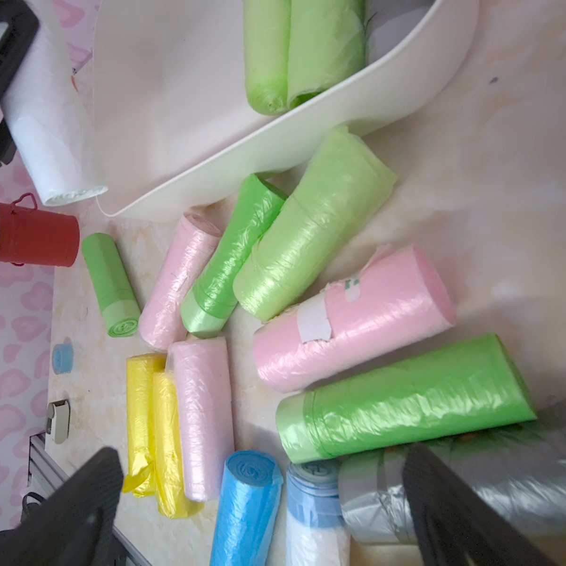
Of the light green roll near (117, 301) and the blue roll near (252, 476), is the light green roll near (117, 301) the one that isn't nearer the camera?

yes

Measuring horizontal pixel position from the image's left edge, is the light green roll near (117, 301) farther from that edge than the blue roll near (252, 476)?

no

If a portrait-mode effect kept the foreground crisp and blurred the background, which of the blue roll near (252, 476) or the light green roll near (117, 301) would end up blurrier?

the light green roll

If this image were rotated a full 360 degrees, on which side of the light green roll near (117, 301) would the blue roll near (252, 476) be, right or left?

right

